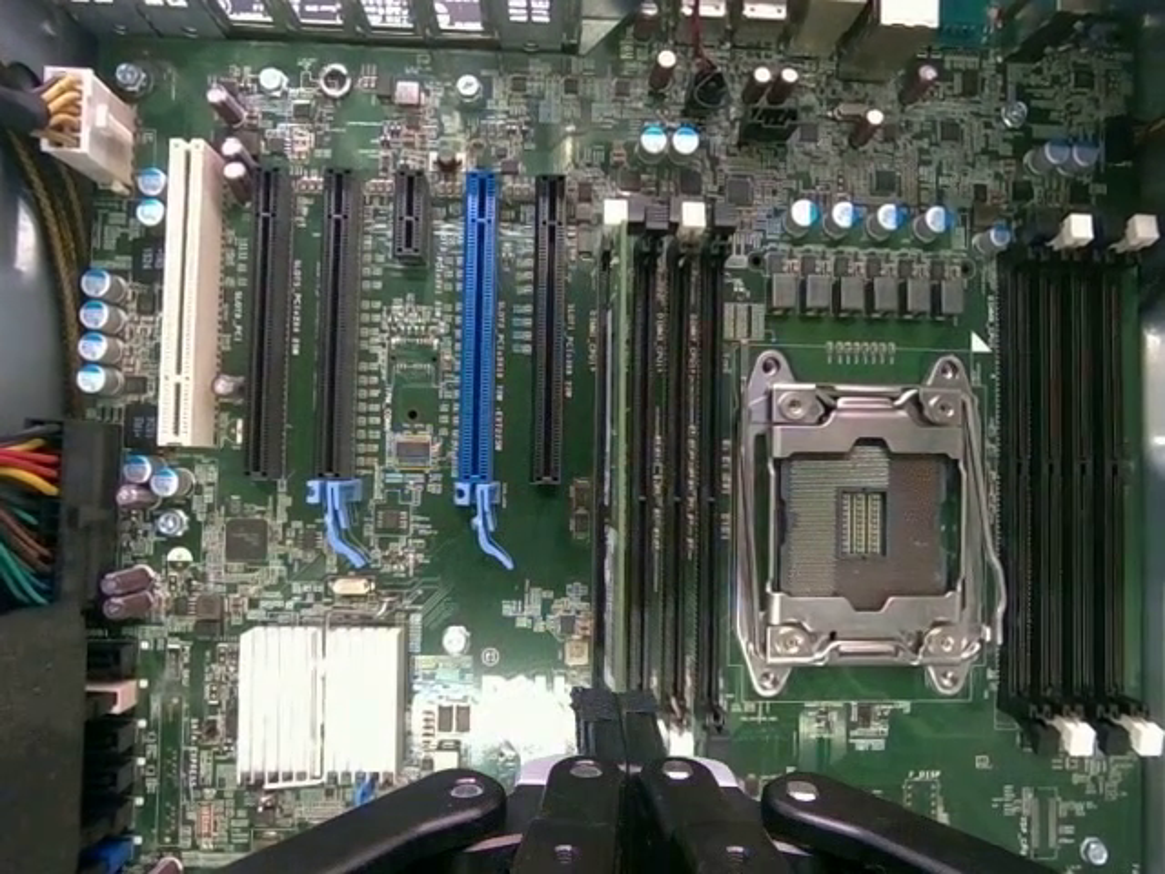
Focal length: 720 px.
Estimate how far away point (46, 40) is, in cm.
20.3
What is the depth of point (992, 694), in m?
0.220
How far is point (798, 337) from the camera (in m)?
0.220
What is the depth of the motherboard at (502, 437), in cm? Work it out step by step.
True size ≈ 30.7 cm
Edge pixels: (124, 437), (1134, 437)
Apparent size = 1134 − 124 = 1010 px
Depth = focal length × true size ÷ apparent size = 720 × 30.7 ÷ 1010 = 21.9 cm
